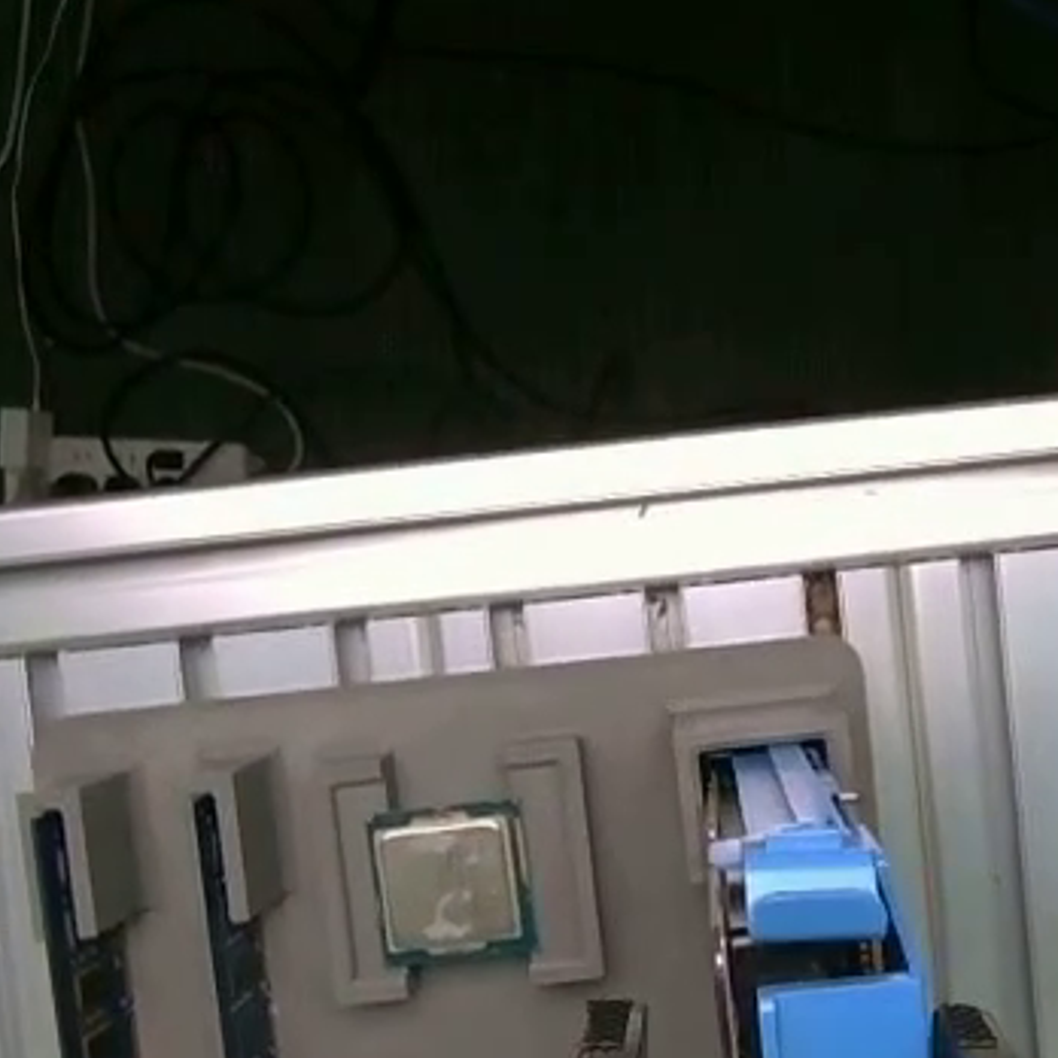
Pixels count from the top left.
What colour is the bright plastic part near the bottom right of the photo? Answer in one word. Blue
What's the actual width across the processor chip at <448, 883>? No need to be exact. Approx. 36 mm
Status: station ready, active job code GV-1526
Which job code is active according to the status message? GV-1526
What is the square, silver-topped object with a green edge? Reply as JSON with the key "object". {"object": "processor chip"}
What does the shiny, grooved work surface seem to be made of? Metal, likely aluminium
